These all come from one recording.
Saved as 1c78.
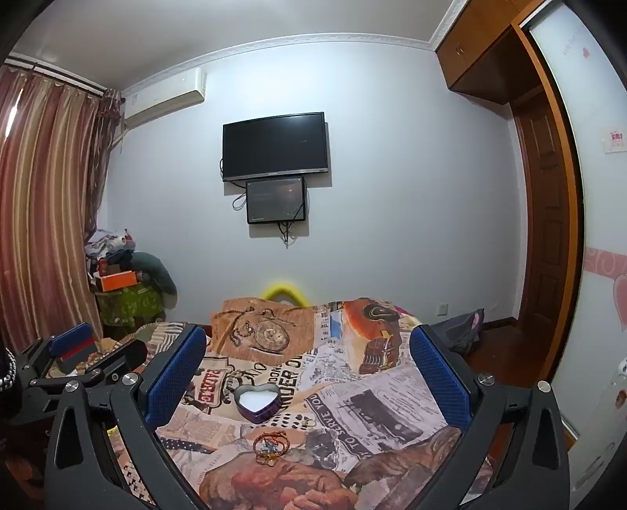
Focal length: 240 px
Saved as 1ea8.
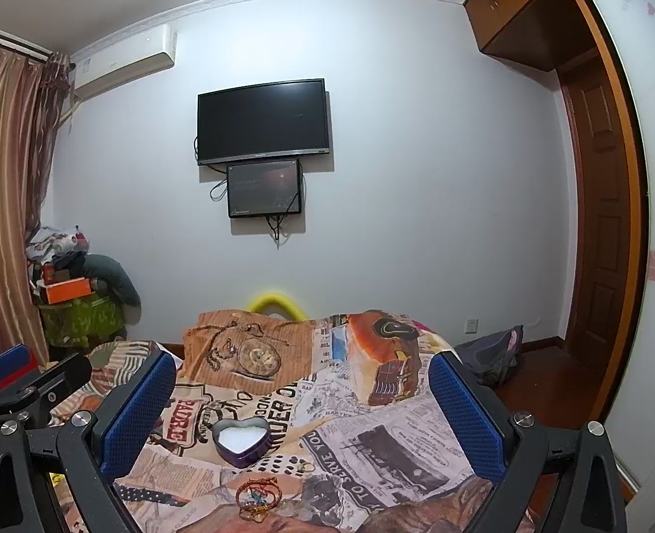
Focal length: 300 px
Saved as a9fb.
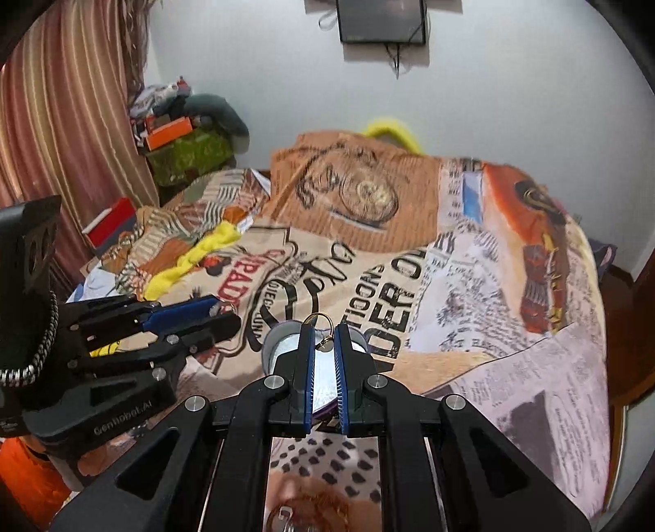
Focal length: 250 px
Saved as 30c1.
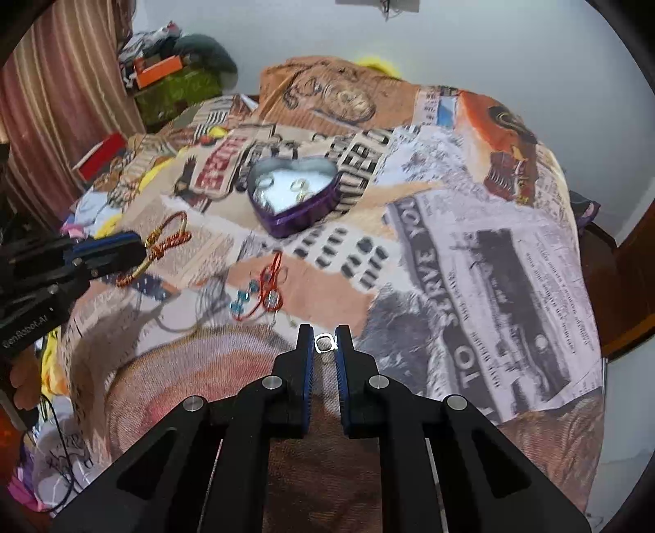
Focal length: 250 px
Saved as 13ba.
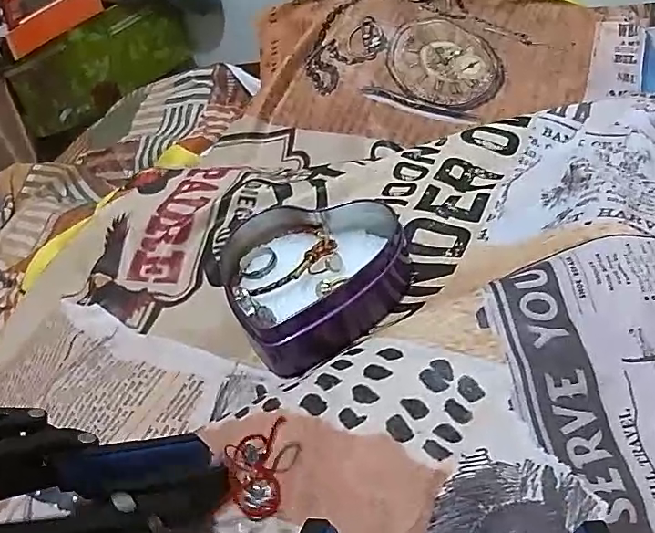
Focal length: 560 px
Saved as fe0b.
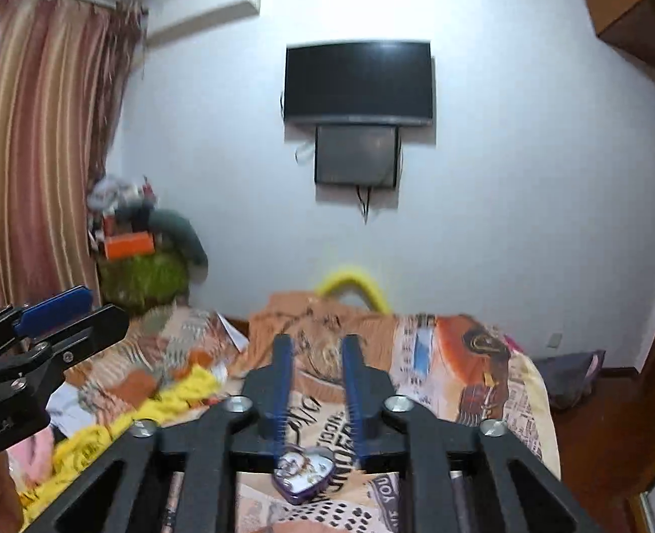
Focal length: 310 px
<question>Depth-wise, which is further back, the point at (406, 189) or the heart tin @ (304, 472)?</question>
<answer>the point at (406, 189)</answer>
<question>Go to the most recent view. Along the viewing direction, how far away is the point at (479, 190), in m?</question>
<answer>about 1.32 m</answer>
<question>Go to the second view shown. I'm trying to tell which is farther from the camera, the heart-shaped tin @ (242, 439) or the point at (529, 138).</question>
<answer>the point at (529, 138)</answer>
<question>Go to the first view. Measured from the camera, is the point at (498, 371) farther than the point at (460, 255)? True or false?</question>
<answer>false</answer>
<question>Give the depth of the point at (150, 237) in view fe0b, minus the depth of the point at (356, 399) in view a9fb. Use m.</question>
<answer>1.37 m</answer>
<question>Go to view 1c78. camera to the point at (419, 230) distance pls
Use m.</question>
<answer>about 1.55 m</answer>
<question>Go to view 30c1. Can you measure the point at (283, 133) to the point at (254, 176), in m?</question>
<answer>about 0.27 m</answer>
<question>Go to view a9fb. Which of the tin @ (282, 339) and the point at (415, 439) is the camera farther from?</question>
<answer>the tin @ (282, 339)</answer>
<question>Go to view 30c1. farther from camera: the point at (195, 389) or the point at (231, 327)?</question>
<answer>the point at (231, 327)</answer>
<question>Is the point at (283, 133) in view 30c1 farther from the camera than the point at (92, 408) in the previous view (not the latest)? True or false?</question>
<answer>true</answer>
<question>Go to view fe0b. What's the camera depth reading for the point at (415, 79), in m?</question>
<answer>about 1.21 m</answer>
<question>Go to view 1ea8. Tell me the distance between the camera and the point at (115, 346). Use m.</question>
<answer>about 1.06 m</answer>
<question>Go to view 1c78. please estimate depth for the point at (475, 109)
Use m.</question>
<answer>about 1.35 m</answer>
